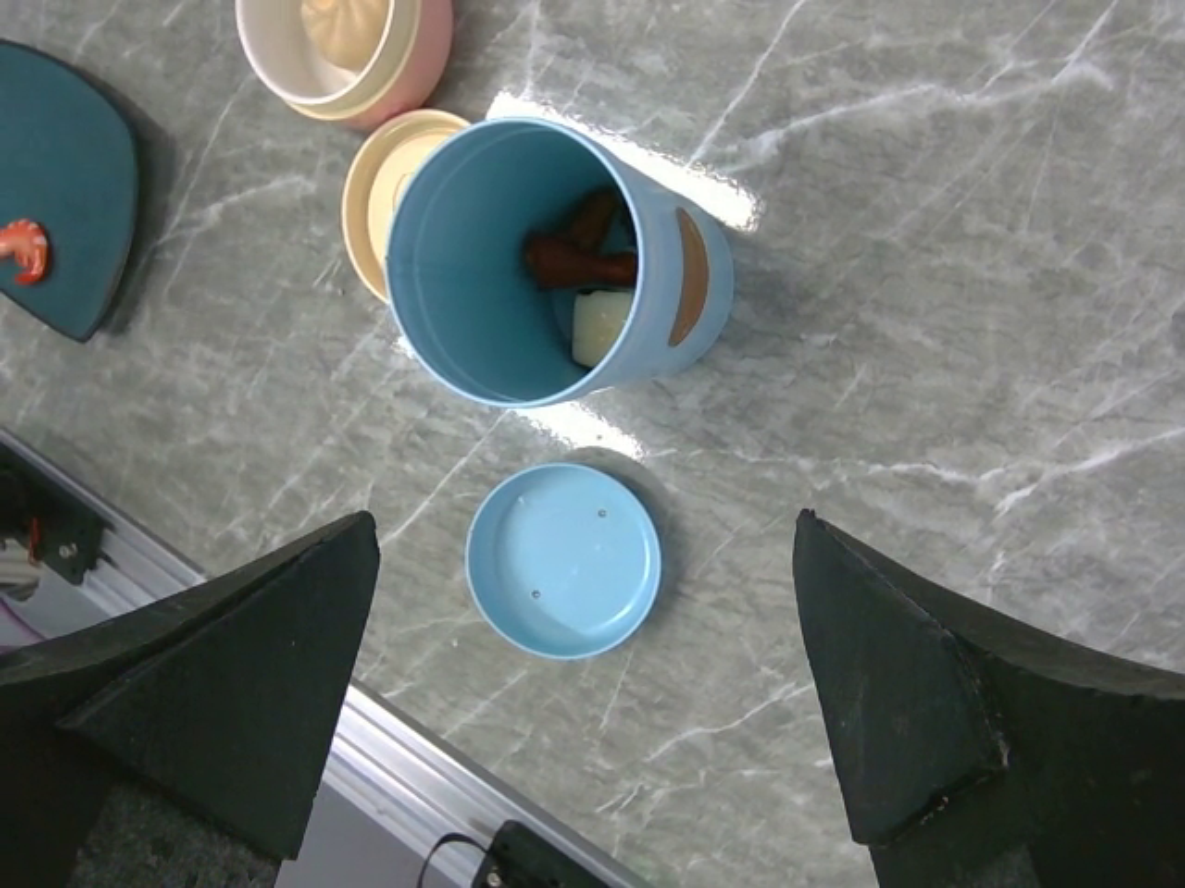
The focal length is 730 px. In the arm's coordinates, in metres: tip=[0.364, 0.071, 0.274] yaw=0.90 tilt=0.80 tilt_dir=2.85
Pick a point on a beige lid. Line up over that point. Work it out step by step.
Beige lid: pixel (389, 158)
Where the gripper would land: (775, 406)
Error right in the picture ≈ -0.234 m
Error up in the picture ≈ 0.145 m
Picture right, in the arm's axes = (cos(yaw), sin(yaw)) = (cos(0.90), sin(0.90)) = (0.622, 0.783)
Picture up, in the arm's axes = (-sin(yaw), cos(yaw)) = (-0.783, 0.622)
Move = error right * picture right + error up * picture up = -0.234 * (0.622, 0.783) + 0.145 * (-0.783, 0.622) = (-0.259, -0.093) m
New position = tip + move = (0.364, 0.071) + (-0.259, -0.093) = (0.105, -0.022) m
Distance to move = sqrt((-0.259)^2 + (-0.093)^2) = 0.275 m
Lined up already (within 0.02 m)? 0.275 >= 0.02, so no
